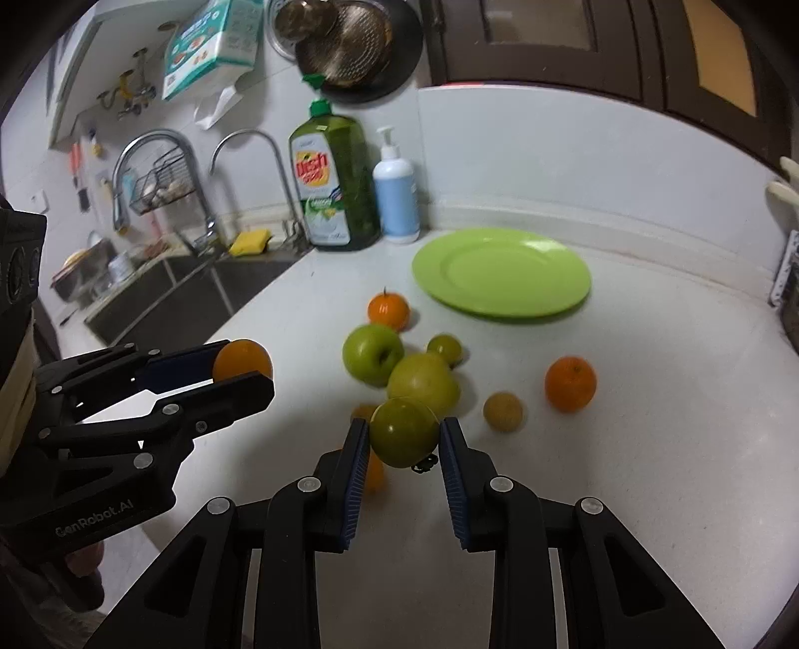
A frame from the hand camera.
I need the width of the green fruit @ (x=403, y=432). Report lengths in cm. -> 2.7 centimetres
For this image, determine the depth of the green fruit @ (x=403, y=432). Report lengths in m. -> 0.111 metres
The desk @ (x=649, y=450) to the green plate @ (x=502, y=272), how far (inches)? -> 10.5 inches
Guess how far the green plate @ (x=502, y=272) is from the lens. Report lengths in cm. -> 36.5 centimetres
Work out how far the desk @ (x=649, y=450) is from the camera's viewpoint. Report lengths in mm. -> 169 millimetres
